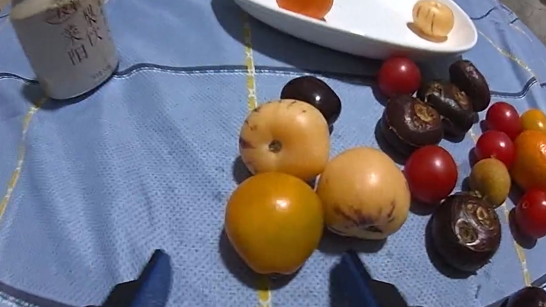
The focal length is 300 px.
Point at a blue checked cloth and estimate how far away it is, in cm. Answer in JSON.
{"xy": [28, 204], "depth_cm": 13.4}
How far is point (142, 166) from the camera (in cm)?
15.0
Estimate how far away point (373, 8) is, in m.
0.26
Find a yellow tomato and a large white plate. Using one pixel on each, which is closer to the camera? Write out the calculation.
Yellow tomato: pixel (273, 211), depth ≈ 10.2 cm
Large white plate: pixel (368, 18), depth ≈ 23.8 cm
Comparison: 10.2 < 23.8
Closer to the camera: yellow tomato
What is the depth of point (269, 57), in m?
0.20
